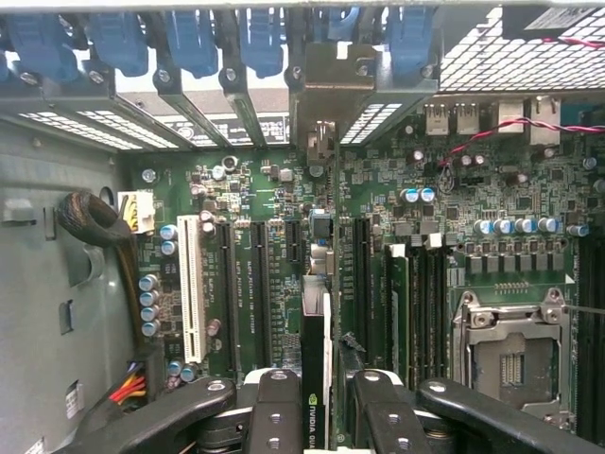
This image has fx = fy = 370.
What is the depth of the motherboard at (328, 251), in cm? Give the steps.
True size: about 27.5 cm
Edge pixels: (140, 235), (579, 274)
Apparent size = sqrt((579 - 140)^2 + (274 - 235)^2) = 441 px
Depth = focal length * true size / apparent size = 370 * 27.5 / 441 = 23.1 cm
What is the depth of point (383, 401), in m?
0.09
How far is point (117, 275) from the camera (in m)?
0.21
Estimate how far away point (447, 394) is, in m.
0.10
